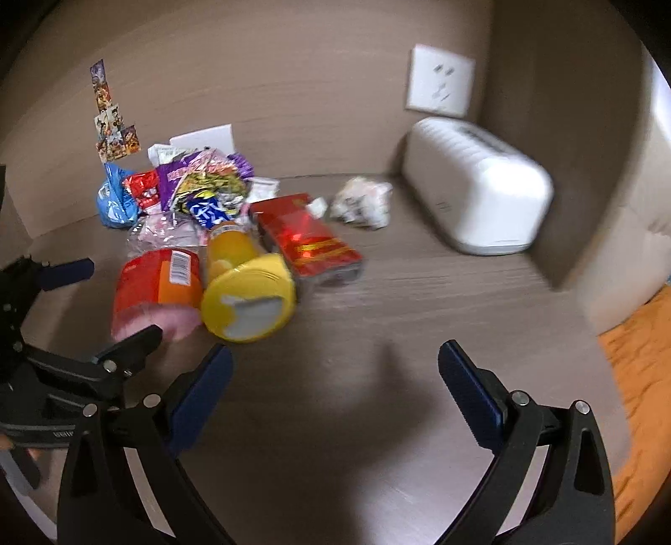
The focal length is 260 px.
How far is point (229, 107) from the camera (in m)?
0.237
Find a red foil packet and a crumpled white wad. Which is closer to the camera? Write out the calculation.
Red foil packet: pixel (310, 238), depth ≈ 16.9 cm
Crumpled white wad: pixel (363, 203), depth ≈ 21.6 cm
Depths: 16.9 < 21.6
Closer: red foil packet
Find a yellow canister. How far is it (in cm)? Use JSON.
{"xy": [248, 293], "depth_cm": 13.2}
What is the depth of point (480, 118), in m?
0.258
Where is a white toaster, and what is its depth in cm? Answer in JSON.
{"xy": [474, 188], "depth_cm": 17.8}
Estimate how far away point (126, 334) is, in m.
0.117
